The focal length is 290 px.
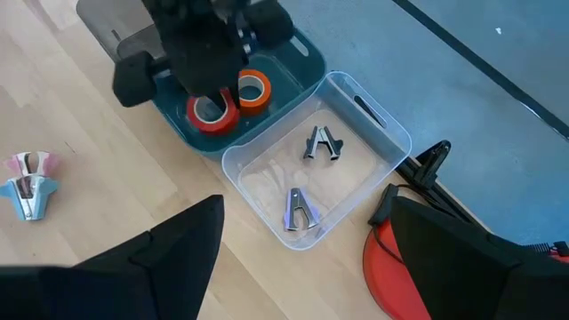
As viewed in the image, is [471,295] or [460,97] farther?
[460,97]

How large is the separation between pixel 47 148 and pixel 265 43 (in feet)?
1.083

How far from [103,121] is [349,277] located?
15.48 inches

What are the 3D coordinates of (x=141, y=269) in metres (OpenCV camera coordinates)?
(-0.028, 0.022, 0.056)

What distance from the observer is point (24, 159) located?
1.183 ft

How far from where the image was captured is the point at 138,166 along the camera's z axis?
385mm

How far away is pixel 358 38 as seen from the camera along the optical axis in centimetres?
146.2

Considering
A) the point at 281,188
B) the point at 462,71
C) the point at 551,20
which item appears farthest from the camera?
the point at 551,20

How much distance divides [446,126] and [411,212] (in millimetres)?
1462

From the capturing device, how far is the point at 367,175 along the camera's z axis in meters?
0.404

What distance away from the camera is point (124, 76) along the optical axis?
27.7 centimetres

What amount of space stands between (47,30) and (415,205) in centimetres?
57.2

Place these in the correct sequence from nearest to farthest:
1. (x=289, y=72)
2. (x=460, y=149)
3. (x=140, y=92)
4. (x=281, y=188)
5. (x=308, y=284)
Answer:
(x=140, y=92) → (x=308, y=284) → (x=281, y=188) → (x=289, y=72) → (x=460, y=149)

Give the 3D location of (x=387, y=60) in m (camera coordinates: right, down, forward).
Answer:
(0.519, -0.489, 1.431)

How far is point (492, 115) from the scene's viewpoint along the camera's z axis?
1.397 meters

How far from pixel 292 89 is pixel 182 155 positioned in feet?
0.608

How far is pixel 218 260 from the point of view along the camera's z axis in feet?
1.173

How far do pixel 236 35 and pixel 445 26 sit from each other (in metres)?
1.696

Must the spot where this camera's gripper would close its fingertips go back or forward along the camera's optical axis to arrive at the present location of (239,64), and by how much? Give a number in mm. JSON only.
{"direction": "forward", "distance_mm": 143}

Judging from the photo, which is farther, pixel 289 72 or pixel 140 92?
pixel 289 72

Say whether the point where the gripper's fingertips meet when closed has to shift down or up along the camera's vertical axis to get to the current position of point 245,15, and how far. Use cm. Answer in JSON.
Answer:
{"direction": "up", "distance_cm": 15.7}

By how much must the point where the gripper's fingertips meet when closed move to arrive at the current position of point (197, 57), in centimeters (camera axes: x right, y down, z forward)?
(-8.2, -10.4, 13.3)

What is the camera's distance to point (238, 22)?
0.872ft

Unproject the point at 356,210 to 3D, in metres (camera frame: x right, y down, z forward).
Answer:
(0.100, 0.069, 0.389)

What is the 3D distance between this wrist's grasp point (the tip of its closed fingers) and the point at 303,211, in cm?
27.3

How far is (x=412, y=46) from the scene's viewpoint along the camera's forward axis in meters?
1.477

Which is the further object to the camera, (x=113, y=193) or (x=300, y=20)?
(x=300, y=20)
